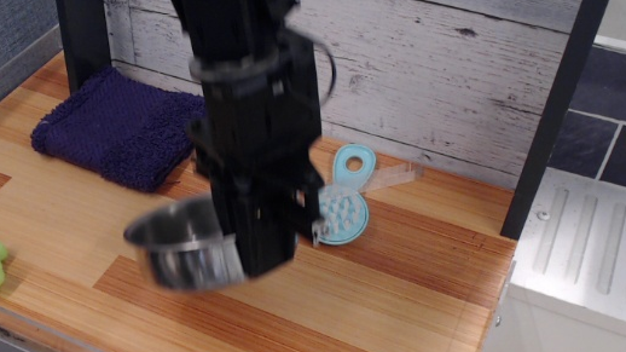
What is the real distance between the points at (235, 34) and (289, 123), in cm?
5.2
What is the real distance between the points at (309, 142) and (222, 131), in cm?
4.1
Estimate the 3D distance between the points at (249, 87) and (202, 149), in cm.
7.5
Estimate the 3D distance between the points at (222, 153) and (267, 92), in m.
0.04
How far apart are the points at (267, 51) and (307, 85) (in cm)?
2.7
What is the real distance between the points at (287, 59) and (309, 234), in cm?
7.7
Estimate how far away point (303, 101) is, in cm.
33.7
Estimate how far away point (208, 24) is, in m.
0.31
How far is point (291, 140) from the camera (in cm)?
34.2
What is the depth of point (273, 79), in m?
0.32
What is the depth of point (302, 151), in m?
0.33
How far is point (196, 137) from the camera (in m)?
0.37
